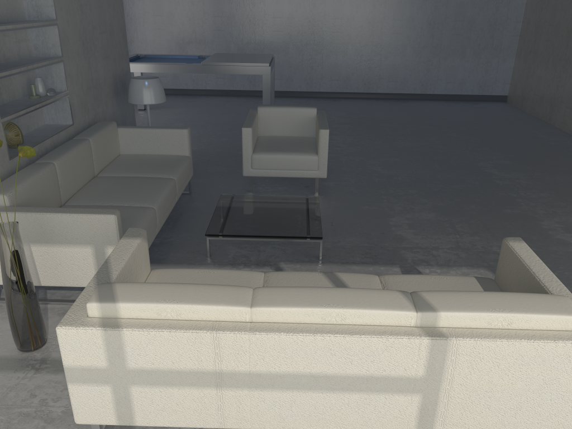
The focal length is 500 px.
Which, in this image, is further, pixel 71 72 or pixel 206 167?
pixel 206 167

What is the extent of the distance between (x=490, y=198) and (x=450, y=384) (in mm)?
3079

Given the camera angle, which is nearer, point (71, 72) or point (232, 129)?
point (71, 72)

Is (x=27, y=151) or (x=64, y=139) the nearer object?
(x=27, y=151)

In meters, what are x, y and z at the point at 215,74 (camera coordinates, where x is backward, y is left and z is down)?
(-8.64, 1.22, -2.44)

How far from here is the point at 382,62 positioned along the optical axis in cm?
849

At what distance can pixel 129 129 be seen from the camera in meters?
4.18

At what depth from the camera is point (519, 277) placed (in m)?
2.17

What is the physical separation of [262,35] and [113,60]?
4.21 m

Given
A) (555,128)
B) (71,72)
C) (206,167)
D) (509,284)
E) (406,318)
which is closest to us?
(406,318)

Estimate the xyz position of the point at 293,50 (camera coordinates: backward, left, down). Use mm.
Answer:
(-8446, -129, -2795)

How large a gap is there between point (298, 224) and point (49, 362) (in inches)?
67.6

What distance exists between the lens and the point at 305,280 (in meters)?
2.37

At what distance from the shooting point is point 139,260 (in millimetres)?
2278

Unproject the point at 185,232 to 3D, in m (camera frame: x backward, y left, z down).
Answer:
(-3.70, 0.75, 0.14)

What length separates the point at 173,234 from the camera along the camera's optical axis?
3670 mm

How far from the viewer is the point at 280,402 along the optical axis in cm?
177

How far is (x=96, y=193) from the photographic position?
337cm

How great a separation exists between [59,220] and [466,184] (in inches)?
144

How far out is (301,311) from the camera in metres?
1.69

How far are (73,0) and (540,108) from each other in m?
6.59

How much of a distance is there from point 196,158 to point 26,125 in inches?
79.2

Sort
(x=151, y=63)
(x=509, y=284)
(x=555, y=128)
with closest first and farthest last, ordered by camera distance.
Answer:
(x=509, y=284) → (x=151, y=63) → (x=555, y=128)
